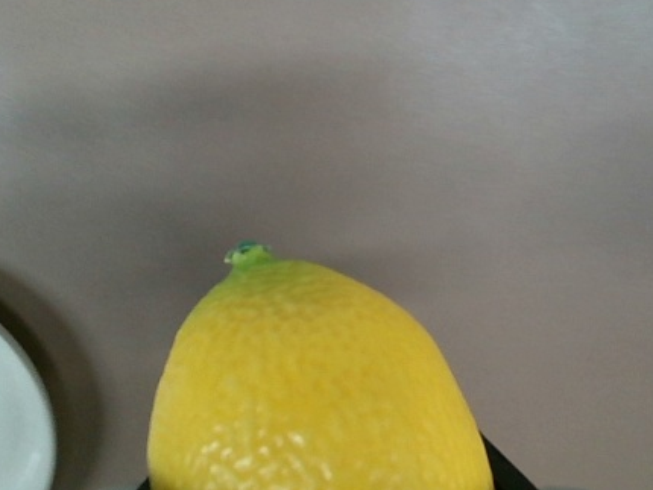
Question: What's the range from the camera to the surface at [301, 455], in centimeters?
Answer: Approximately 9.6 cm.

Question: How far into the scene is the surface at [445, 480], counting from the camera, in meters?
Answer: Approximately 0.101 m.

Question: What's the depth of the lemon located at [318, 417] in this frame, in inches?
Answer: Approximately 3.9 in.

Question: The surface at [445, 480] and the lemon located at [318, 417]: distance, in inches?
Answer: Approximately 1.0 in.

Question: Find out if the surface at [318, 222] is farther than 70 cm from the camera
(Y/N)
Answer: N.

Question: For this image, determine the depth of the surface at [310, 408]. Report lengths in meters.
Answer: Approximately 0.100 m.

